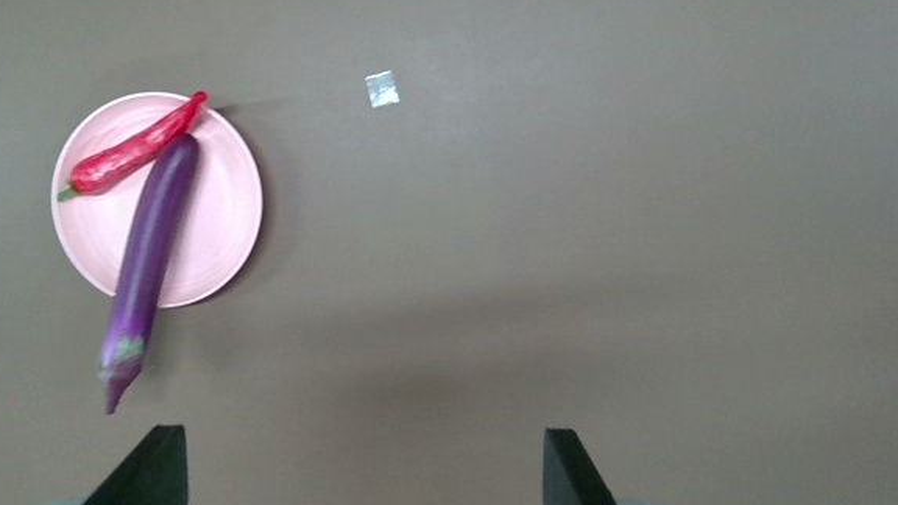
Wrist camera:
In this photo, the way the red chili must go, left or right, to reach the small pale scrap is right.
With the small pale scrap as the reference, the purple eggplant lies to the left in the picture.
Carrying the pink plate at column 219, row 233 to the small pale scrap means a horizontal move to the right in the frame.
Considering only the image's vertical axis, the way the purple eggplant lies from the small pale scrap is down.
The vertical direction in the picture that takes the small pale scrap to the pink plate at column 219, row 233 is down.
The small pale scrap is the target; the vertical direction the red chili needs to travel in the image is up.
